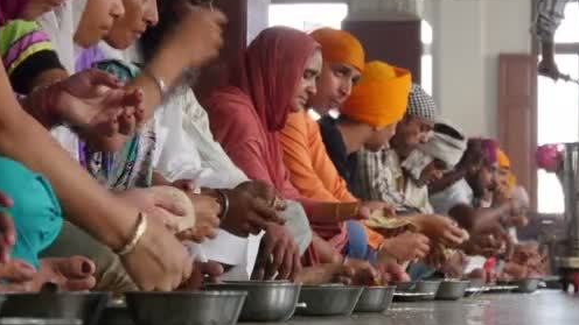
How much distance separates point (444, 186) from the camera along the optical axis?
22.8ft

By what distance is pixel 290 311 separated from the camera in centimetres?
243

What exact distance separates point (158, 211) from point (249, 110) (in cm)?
174

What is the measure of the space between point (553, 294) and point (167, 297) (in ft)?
12.4

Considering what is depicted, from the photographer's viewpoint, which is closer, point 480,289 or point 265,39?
point 265,39

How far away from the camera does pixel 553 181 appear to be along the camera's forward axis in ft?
38.4

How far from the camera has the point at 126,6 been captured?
2.88 meters

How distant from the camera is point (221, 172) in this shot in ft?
11.3

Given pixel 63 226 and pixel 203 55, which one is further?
pixel 203 55

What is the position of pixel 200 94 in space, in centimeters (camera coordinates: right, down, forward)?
(-28, -21, 443)

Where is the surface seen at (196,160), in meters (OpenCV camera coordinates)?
(-0.22, -0.01, 3.35)

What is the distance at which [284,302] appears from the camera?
7.83 feet

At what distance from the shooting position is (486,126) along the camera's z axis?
11934 mm

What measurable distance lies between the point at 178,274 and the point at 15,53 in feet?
2.01

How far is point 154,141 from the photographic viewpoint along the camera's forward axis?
294 cm

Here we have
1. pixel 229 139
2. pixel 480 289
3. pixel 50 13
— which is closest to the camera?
pixel 50 13

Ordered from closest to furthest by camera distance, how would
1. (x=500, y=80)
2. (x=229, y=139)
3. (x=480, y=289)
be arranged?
1. (x=229, y=139)
2. (x=480, y=289)
3. (x=500, y=80)

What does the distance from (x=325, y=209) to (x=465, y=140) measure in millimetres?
3036

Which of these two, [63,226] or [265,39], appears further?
[265,39]

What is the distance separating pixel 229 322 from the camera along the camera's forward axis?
204cm

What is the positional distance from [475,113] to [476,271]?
20.6ft

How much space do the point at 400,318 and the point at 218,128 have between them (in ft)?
3.96

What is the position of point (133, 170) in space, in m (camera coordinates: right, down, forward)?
(-0.31, 0.02, 2.79)
